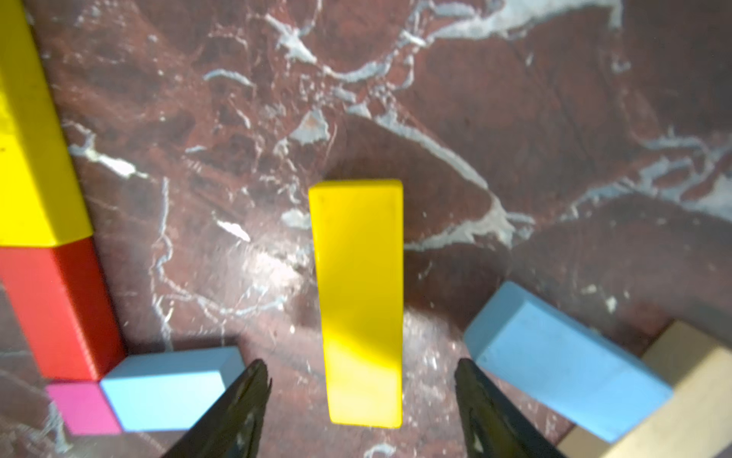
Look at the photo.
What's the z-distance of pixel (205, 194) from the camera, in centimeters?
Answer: 10.1
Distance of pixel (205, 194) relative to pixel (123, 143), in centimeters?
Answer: 3.6
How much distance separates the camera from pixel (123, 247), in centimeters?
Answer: 11.2
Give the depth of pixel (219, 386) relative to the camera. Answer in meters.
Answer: 0.109
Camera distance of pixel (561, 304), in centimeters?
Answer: 9.8
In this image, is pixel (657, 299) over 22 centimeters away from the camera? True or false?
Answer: false
